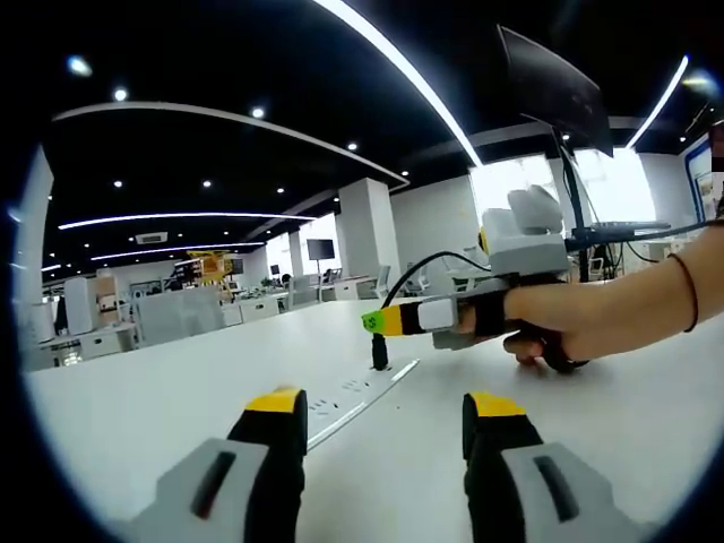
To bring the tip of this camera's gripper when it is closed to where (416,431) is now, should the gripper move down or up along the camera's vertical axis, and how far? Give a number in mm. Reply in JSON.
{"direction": "down", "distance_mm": 53}

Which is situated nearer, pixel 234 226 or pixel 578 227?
pixel 578 227

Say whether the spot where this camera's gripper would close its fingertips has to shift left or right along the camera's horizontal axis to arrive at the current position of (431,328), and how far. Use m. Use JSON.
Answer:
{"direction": "right", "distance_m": 0.044}

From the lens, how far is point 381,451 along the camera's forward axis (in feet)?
0.389

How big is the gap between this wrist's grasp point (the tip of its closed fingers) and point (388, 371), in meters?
0.129

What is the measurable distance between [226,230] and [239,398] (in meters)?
6.679

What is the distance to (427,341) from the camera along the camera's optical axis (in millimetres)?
323

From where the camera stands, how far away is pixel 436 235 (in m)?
4.996

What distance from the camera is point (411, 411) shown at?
162mm

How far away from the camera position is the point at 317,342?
1.290 feet

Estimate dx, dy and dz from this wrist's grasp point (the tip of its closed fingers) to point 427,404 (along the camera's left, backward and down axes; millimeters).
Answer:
(-40, -44, 50)

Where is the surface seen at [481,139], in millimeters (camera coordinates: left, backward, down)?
(-1678, -3222, -2309)

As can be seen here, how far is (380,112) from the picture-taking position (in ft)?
8.455

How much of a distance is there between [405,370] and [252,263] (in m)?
6.760

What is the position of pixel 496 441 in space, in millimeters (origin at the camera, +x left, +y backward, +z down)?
(-42, -64, 59)

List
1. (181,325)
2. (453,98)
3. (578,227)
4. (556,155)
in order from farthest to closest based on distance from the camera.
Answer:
(556,155) → (453,98) → (181,325) → (578,227)

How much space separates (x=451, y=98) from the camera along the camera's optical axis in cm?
230.3

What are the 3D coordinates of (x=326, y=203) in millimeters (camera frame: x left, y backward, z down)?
(1315, -5483, -1828)

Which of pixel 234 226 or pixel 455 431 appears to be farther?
pixel 234 226

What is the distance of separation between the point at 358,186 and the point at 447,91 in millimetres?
2477

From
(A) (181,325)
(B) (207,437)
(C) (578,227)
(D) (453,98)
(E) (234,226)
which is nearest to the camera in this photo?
(B) (207,437)

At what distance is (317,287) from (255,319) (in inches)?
32.99

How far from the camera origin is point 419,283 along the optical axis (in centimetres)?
432.0

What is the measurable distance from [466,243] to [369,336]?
4.674 metres

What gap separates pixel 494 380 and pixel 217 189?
4.920 meters

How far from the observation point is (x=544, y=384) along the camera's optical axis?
147 millimetres

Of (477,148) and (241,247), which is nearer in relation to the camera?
(477,148)
